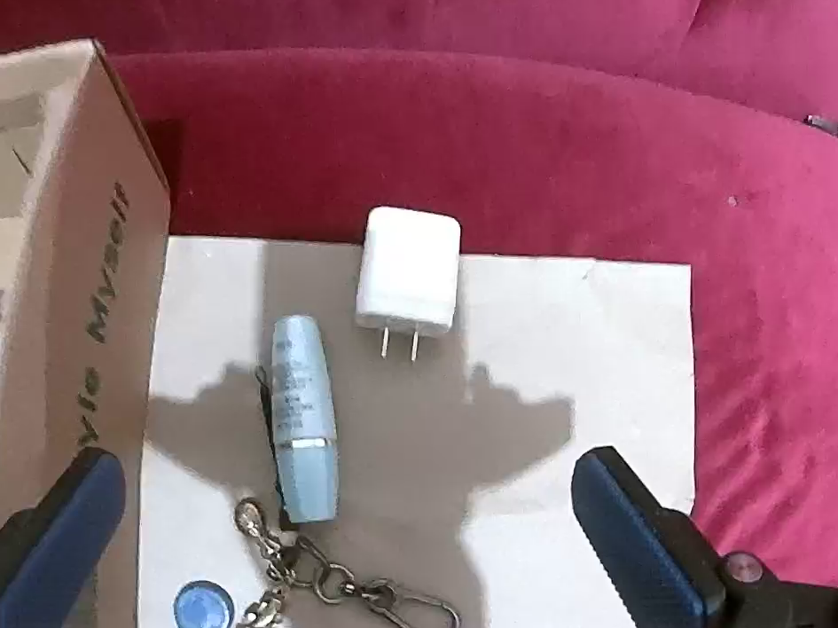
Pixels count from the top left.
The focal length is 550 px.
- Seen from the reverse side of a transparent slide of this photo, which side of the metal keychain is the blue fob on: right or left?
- right
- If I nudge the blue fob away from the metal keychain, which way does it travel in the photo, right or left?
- left
